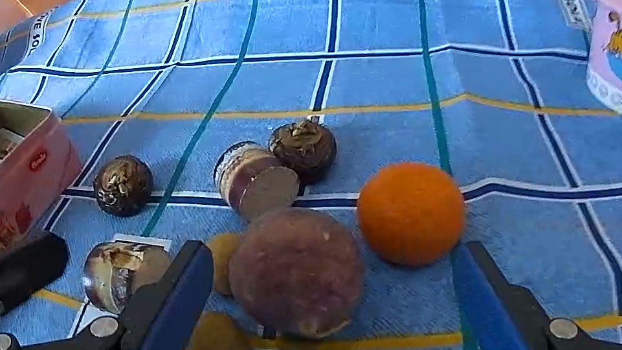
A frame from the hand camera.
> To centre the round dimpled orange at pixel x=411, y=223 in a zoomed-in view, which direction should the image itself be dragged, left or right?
Left.
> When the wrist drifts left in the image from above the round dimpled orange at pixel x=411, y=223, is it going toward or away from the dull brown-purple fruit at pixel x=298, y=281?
Toward.
